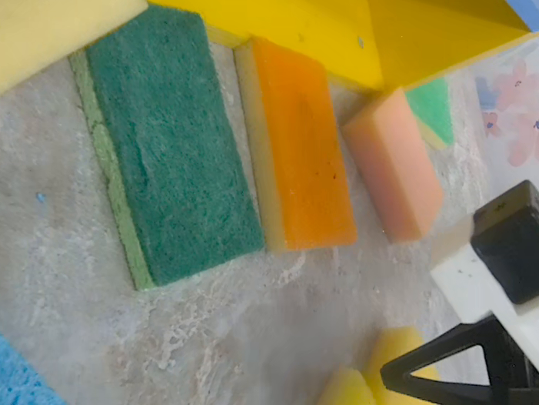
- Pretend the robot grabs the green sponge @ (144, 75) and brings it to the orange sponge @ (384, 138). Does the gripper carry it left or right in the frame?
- right
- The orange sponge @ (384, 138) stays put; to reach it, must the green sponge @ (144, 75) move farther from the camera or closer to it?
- farther
